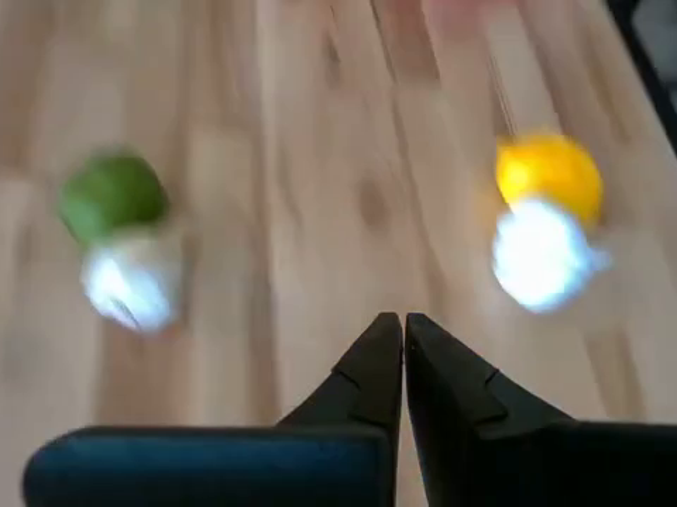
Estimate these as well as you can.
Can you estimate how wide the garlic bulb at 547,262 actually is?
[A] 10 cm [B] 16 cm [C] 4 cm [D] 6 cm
[D]
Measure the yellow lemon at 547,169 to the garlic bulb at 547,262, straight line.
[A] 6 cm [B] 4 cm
[A]
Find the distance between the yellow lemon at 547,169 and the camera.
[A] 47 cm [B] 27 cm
[B]
